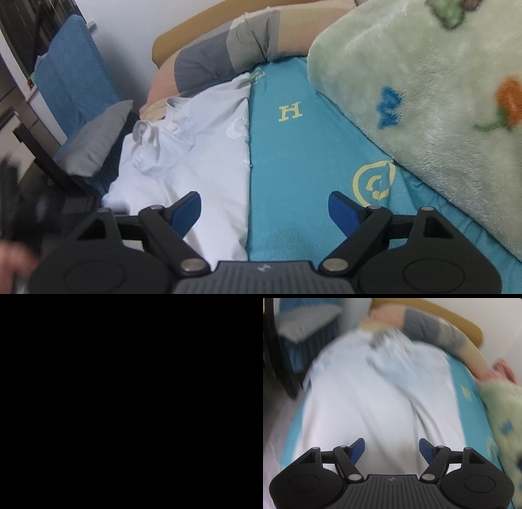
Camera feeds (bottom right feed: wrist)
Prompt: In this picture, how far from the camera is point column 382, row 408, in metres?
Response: approx. 0.235 m

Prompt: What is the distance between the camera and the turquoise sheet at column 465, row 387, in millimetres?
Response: approx. 395 mm

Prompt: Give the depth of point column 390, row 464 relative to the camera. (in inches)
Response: approx. 7.1 in

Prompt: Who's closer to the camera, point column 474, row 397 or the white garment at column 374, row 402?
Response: the white garment at column 374, row 402

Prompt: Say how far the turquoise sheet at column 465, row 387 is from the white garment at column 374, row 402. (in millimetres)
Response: approx. 341 mm

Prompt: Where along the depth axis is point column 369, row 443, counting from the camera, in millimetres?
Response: approx. 197 mm

